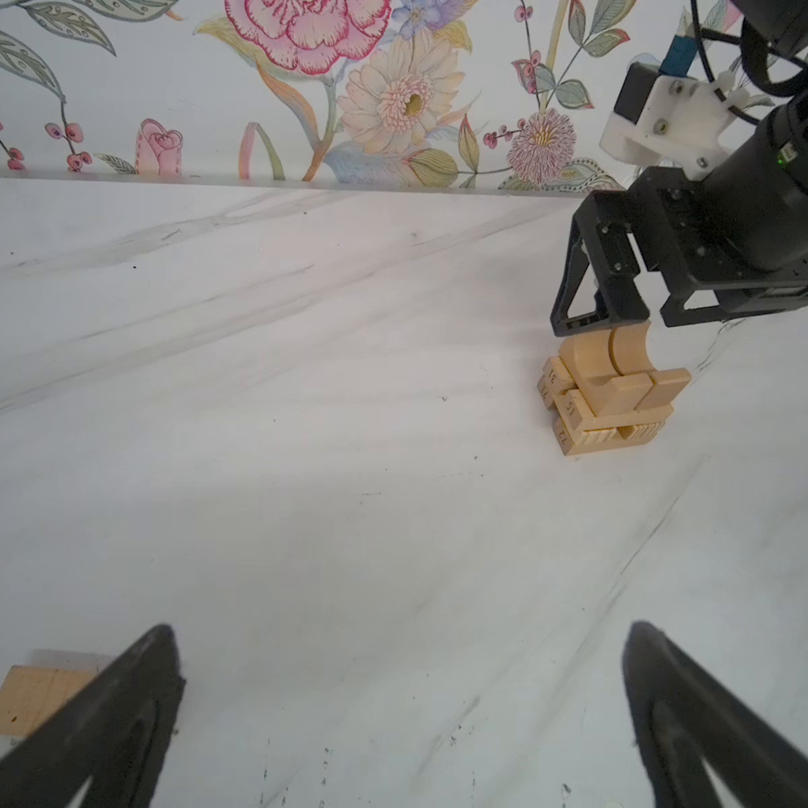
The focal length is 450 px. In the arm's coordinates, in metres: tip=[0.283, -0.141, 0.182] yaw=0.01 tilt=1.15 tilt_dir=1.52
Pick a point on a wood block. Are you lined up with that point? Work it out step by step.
Wood block: at (39, 691)
Where the gripper would land if lowered straight down: (350, 731)
Gap right in the picture ≈ -0.146 m
Gap up in the picture ≈ 0.012 m
Picture right, in the arm's axes = (cos(yaw), sin(yaw)) = (cos(0.01), sin(0.01)) = (1.000, 0.010)
Picture up, in the arm's axes = (-sin(yaw), cos(yaw)) = (-0.010, 1.000)
Move = gap right × picture right + gap up × picture up = -0.146 × (1.000, 0.010) + 0.012 × (-0.010, 1.000) = (-0.146, 0.011) m
Goal = tip + move = (0.283, -0.141) + (-0.146, 0.011) = (0.137, -0.130) m
Distance to move = √((-0.146)² + 0.011²) = 0.146 m
Lined up (within 0.02 m)? 0.146 ≥ 0.02, so no
